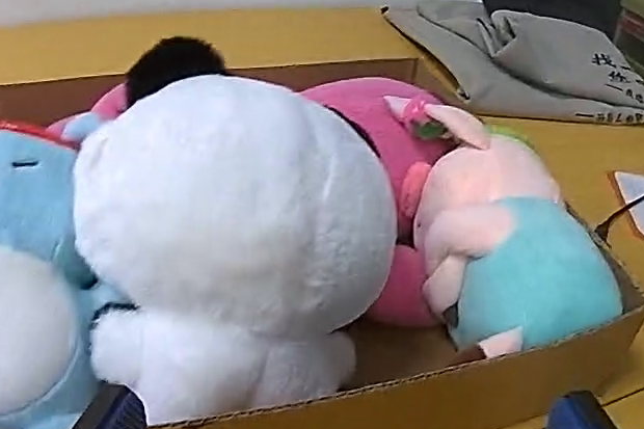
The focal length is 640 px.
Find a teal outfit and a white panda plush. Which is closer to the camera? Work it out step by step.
Teal outfit: at (513, 249), depth: about 33.6 cm
White panda plush: at (238, 239), depth: about 26.0 cm
Compare the depths: 26.0 < 33.6
Closer: white panda plush
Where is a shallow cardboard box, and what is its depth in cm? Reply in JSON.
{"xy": [394, 427], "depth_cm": 30.3}
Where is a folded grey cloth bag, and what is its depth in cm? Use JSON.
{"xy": [534, 62], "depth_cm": 75.0}
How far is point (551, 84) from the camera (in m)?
0.75
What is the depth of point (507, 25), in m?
0.83
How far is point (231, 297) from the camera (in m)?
0.27
